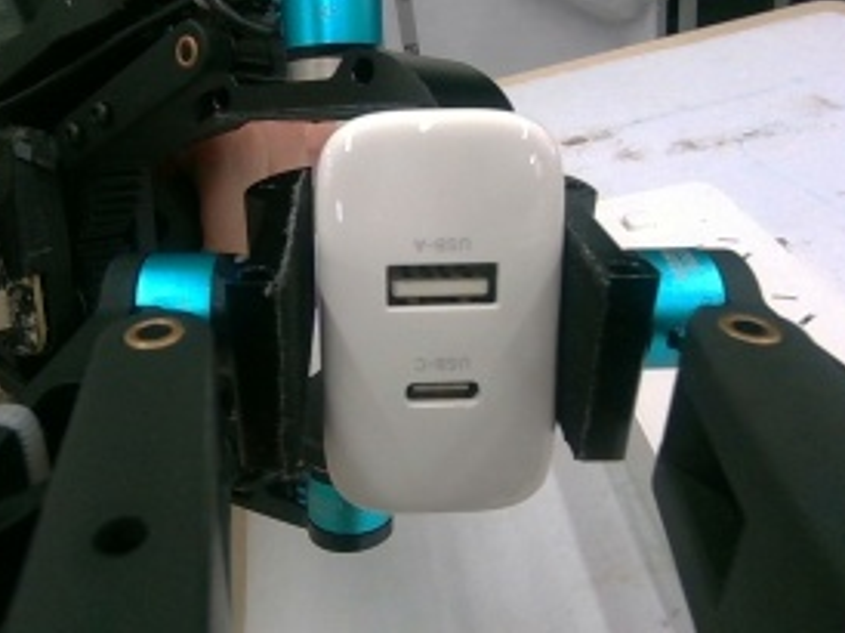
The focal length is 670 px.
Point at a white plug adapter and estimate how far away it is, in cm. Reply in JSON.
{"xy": [439, 180], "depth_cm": 9.1}
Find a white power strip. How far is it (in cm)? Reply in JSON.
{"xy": [686, 214], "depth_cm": 29.9}
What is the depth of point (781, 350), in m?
0.07
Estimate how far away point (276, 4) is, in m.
0.11
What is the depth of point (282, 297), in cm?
8.4
